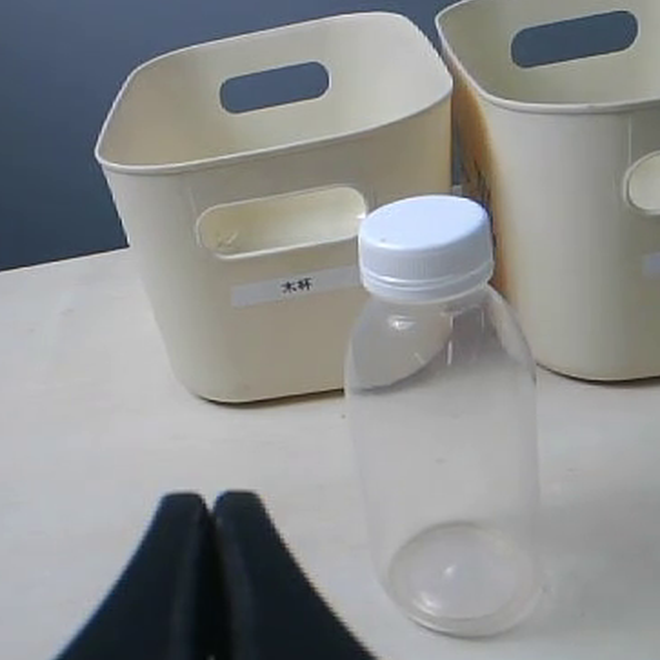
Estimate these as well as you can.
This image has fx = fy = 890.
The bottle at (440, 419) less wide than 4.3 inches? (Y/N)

Y

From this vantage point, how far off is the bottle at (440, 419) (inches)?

Estimated at 11.8 inches.

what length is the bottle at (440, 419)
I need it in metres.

I'd put the bottle at (440, 419) at 0.167 metres.

